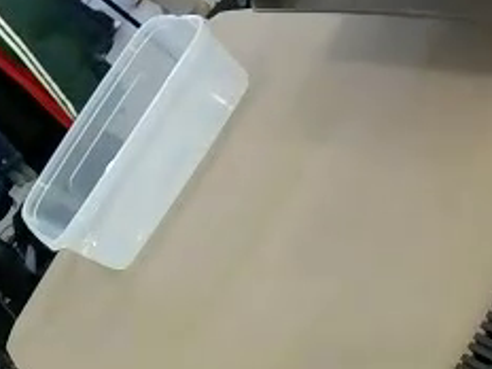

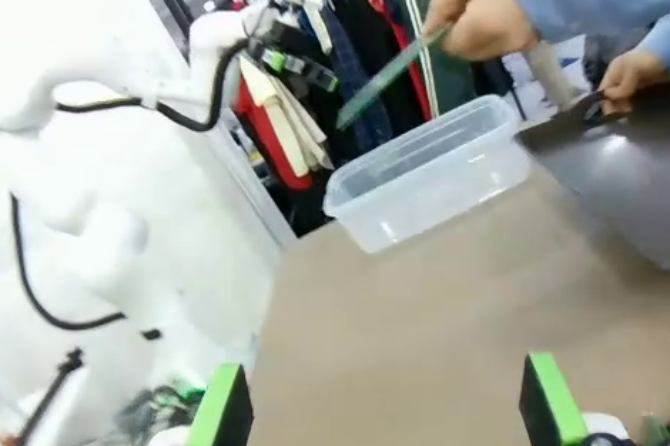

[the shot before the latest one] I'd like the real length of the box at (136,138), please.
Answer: The physical length of the box at (136,138) comes to roughly 29.7 cm.
